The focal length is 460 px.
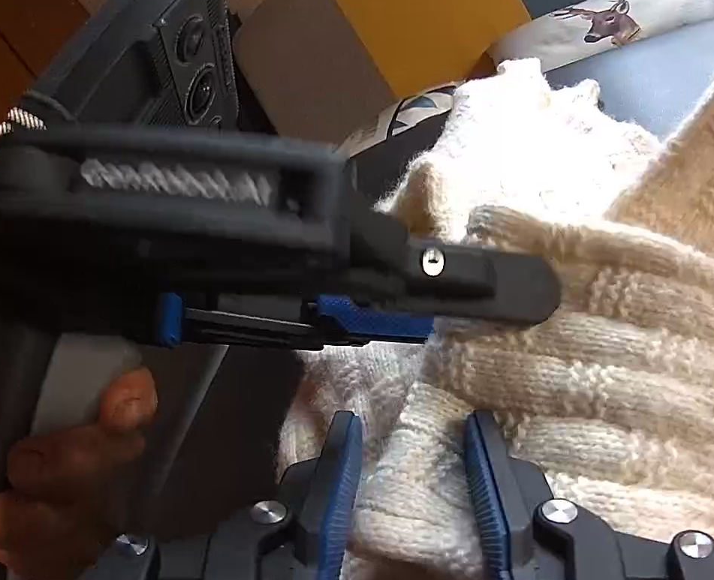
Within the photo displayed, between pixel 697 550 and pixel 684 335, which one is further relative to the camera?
pixel 684 335

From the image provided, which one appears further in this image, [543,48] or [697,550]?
[543,48]

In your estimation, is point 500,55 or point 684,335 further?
point 500,55

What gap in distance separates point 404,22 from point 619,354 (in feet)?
3.295

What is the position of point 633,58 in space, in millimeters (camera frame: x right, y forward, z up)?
(254, 341, 224)

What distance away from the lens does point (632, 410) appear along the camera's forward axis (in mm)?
105

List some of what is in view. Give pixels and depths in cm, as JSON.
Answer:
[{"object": "sweater", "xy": [684, 377], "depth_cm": 10.4}]

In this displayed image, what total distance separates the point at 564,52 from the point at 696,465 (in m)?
0.744

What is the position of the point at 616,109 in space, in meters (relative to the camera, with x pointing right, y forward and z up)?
(0.199, 0.301, 0.145)

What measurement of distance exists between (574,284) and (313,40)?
1.106 metres

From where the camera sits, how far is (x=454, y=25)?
0.867 m

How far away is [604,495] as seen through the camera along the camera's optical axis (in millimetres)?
97

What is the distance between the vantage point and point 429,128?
511mm

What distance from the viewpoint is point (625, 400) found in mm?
106

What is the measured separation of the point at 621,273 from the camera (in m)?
0.112

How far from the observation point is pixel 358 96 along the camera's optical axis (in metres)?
1.060

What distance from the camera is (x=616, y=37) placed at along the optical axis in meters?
0.575

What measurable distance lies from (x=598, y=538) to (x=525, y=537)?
0.045 ft
